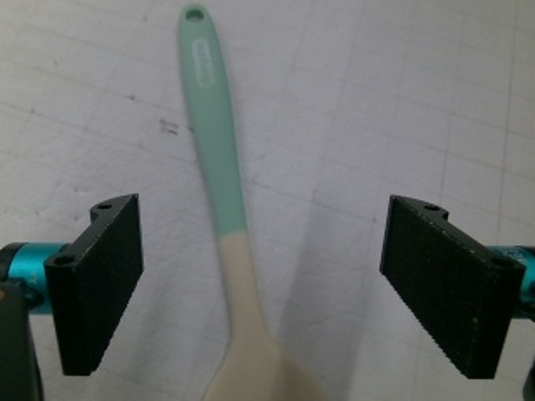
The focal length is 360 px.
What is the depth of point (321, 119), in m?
0.15
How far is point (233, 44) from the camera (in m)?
0.16
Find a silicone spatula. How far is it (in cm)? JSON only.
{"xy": [259, 375], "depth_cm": 11.9}
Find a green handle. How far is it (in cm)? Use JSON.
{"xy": [206, 87], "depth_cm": 15.0}
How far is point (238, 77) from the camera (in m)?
0.16
